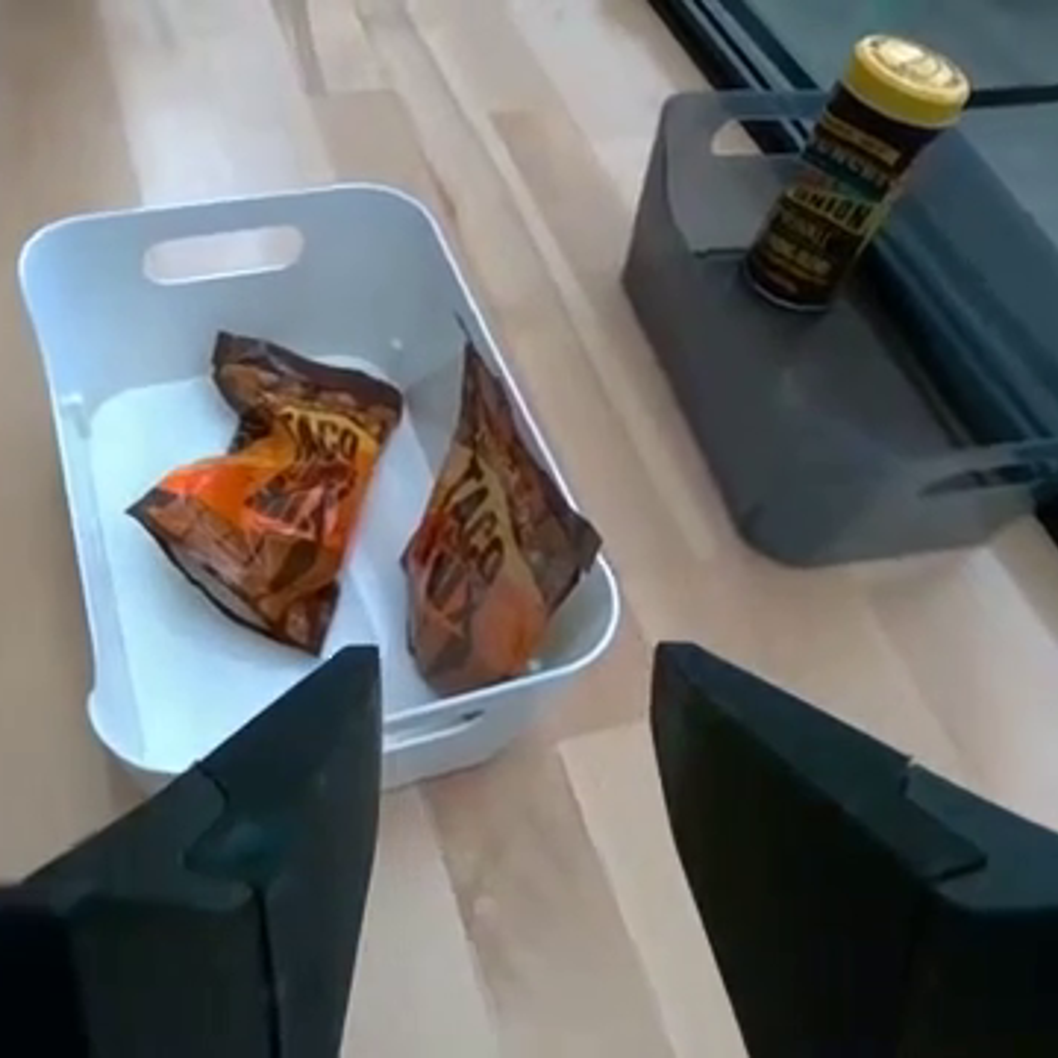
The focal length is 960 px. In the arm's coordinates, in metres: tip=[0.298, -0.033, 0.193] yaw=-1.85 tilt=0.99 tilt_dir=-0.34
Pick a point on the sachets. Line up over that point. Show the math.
Sachets: pixel (498, 559)
Spot straight below the gripper: (389, 1005)
Offset right in the image ~ 0.021 m
Offset up in the image ~ 0.098 m
Image right, in the arm's axes = (cos(yaw), sin(yaw)) = (cos(-1.85), sin(-1.85)) = (-0.276, -0.961)
Image up, in the arm's axes = (-sin(yaw), cos(yaw)) = (0.961, -0.276)
Move = offset right * image right + offset up * image up = 0.021 * (-0.276, -0.961) + 0.098 * (0.961, -0.276) = (0.088, -0.047) m
Goal = tip + move = (0.298, -0.033) + (0.088, -0.047) = (0.386, -0.080) m
Length of the move = sqrt(0.088**2 + (-0.047)**2) = 0.100 m
Lined up to begin with (within 0.02 m)? 0.100 >= 0.02, so no
